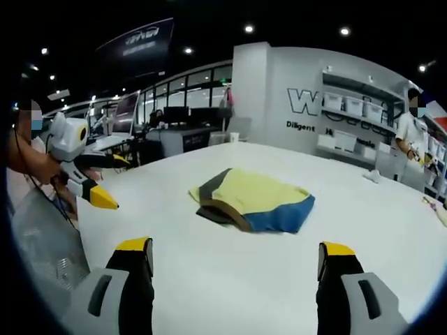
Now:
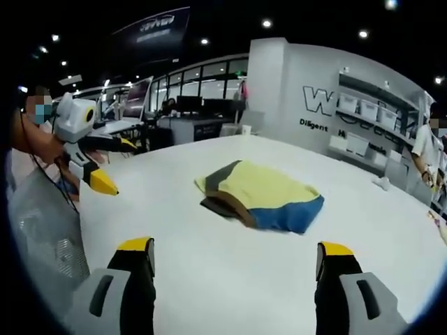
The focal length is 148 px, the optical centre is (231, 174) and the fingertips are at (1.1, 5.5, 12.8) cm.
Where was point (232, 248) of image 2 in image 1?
[230, 252]
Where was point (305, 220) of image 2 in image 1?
[298, 220]
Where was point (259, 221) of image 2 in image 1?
[253, 225]
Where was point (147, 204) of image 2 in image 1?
[145, 217]
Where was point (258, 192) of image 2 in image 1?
[250, 197]
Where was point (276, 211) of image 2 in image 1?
[269, 214]
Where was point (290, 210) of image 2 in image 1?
[282, 212]
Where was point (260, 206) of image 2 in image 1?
[253, 210]
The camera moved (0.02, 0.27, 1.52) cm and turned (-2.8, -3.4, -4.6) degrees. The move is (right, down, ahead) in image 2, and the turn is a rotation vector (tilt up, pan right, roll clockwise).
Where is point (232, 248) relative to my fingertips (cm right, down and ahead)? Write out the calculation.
Match in image 1: (230, 252)
Lens distortion: small
Corrected for the turn = (230, 252) rotated by (2.8, 3.4, 4.6) degrees = (233, 243)
Parallax in y = 243 - 248 = -5 px, too small to triangulate
Depth ≈ 22.1 cm
Right of the camera ≈ 0.2 cm
Down from the camera ≈ 12.0 cm
From the fingertips = (right, down, depth) - fingertips = (0.2, 12.0, 22.1) - (1.1, 5.5, 12.8) = (-0.9, 6.5, 9.3) cm
Between the fingers? no
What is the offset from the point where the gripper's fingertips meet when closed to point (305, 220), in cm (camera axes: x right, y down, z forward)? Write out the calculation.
Match in image 1: (298, 220)
Lens distortion: too large to triangulate
Depth ≈ 27.3 cm
Right of the camera ≈ 15.5 cm
Down from the camera ≈ 9.6 cm
From the fingertips = (right, down, depth) - fingertips = (15.5, 9.6, 27.3) - (1.1, 5.5, 12.8) = (14.4, 4.1, 14.5) cm
Between the fingers? no
